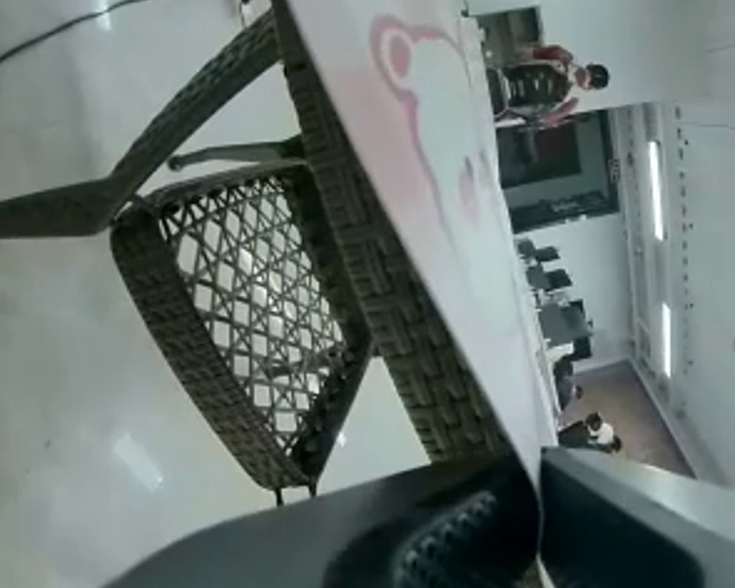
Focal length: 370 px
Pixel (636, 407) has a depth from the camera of 3.848 meters.
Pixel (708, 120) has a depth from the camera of 2.341 meters.
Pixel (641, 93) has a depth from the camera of 2.493 meters.
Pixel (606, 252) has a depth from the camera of 4.112 meters.
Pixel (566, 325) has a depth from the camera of 3.204 meters.
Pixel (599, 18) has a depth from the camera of 2.264 meters.
